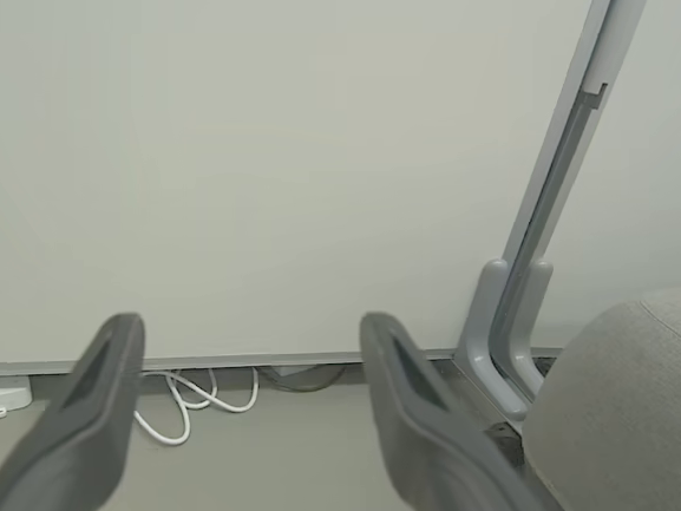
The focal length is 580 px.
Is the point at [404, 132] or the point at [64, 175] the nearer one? The point at [64, 175].
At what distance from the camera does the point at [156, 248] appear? 70.3 centimetres.
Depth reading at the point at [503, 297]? 92.8 centimetres.
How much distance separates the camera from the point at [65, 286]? 68.4 centimetres.
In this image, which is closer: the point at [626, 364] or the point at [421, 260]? The point at [626, 364].
